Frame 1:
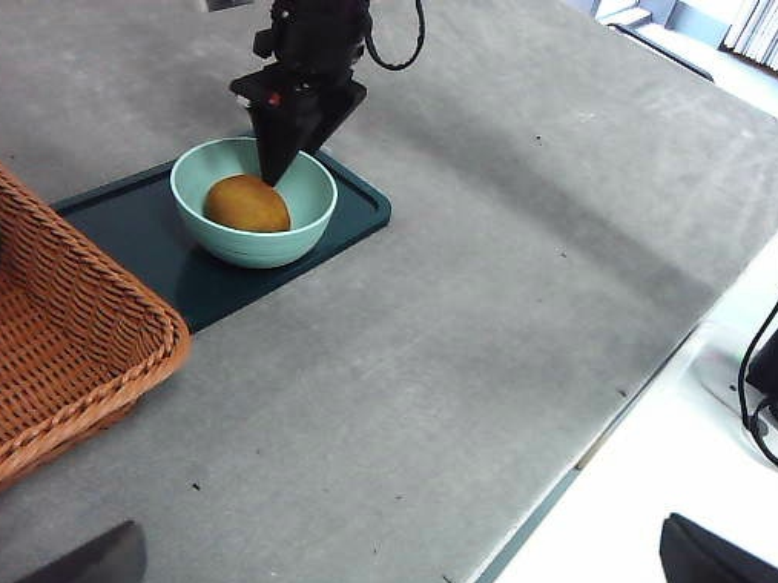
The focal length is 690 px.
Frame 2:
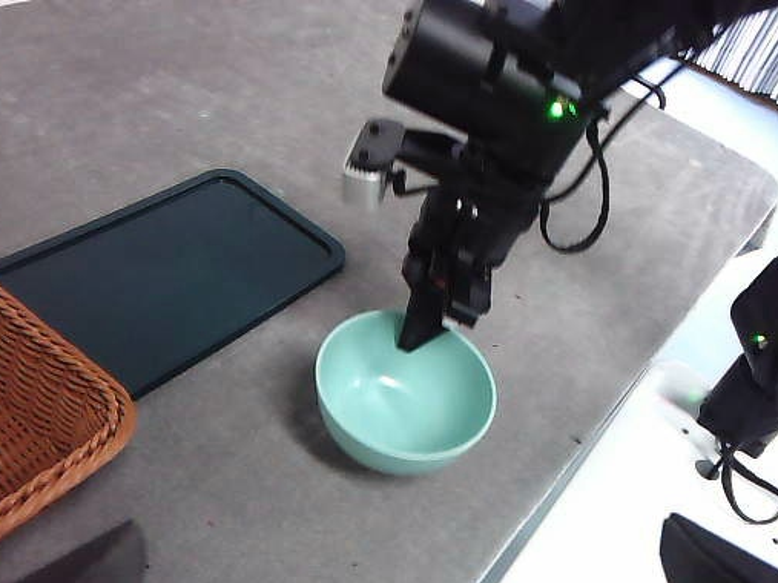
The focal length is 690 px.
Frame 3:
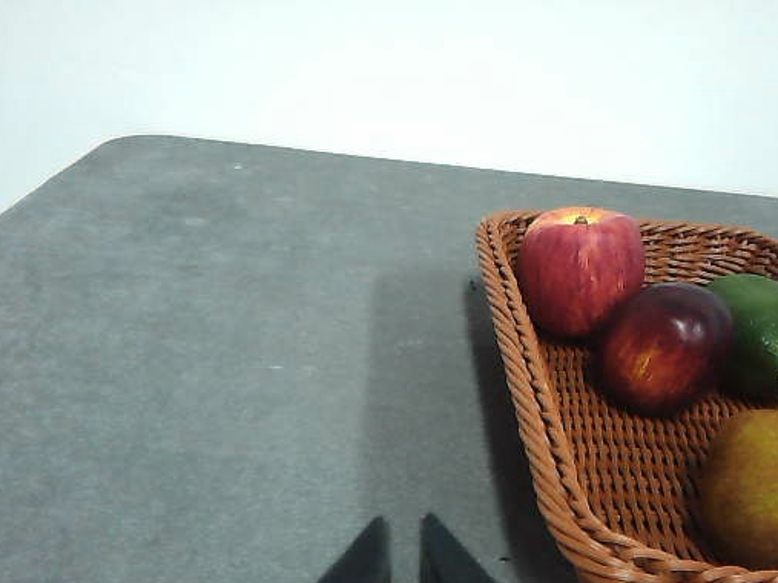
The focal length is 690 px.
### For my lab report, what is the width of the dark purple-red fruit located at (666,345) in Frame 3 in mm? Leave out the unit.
55

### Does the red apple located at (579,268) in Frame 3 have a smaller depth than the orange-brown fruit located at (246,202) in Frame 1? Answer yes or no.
Yes

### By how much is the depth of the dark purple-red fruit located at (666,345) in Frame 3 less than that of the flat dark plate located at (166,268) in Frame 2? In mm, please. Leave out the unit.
240

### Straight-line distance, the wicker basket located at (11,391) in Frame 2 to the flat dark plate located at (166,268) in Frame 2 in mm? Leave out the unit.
164

